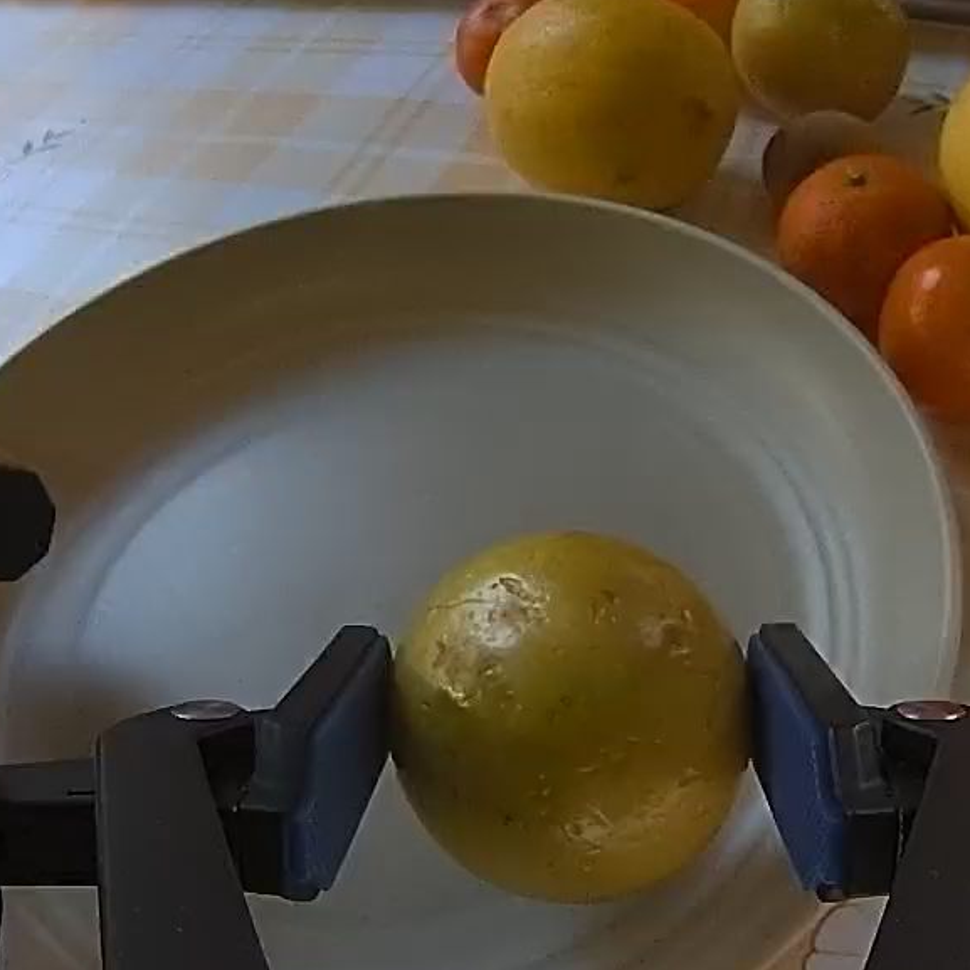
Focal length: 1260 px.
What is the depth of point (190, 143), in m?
0.37
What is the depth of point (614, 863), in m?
0.12
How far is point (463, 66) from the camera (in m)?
0.35
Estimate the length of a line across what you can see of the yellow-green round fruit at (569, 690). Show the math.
Actual span: about 4.0 cm
Endpoints: (569, 532), (569, 900)
Apparent span = 900 - 532 = 368 px
